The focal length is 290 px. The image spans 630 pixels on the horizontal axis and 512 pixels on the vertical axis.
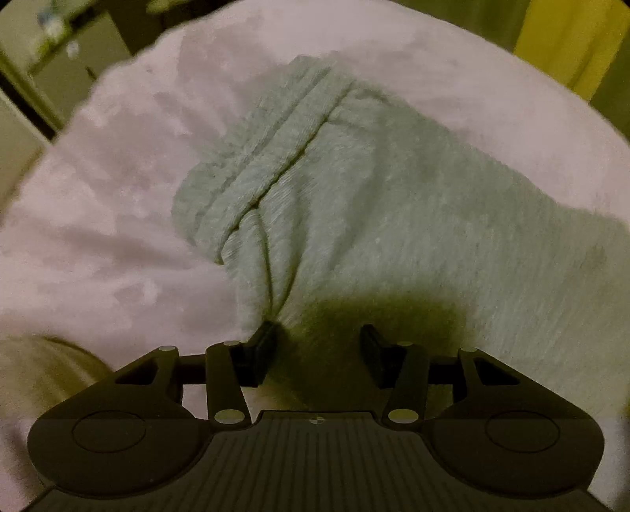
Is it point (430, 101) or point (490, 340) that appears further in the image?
point (430, 101)

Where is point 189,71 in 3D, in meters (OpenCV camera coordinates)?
(-0.184, -0.279, 0.313)

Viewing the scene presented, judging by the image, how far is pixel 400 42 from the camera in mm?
304

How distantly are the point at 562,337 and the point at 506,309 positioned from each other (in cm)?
5.9

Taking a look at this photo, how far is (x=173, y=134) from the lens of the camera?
0.868 feet

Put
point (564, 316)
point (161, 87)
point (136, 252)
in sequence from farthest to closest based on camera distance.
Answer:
1. point (161, 87)
2. point (136, 252)
3. point (564, 316)

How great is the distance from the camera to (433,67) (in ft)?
0.921

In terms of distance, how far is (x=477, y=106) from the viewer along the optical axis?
0.253m

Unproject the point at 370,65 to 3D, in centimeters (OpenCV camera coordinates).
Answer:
(5.7, -24.0, 28.2)

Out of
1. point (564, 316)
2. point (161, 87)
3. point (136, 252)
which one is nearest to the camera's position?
point (564, 316)

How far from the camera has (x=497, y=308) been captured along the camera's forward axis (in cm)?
17.1

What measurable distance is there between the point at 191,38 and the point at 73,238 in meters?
0.398

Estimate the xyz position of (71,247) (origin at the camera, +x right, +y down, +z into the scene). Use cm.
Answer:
(-26.4, -2.4, 22.8)

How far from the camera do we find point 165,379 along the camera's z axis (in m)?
0.074

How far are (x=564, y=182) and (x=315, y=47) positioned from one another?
335mm

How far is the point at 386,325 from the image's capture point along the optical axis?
0.170 metres

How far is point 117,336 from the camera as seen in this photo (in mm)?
192

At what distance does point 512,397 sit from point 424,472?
0.120 ft

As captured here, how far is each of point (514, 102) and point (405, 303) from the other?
304 millimetres

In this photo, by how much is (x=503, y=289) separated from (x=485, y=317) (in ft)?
0.082

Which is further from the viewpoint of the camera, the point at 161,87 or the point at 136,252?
the point at 161,87

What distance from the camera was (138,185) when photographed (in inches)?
9.61
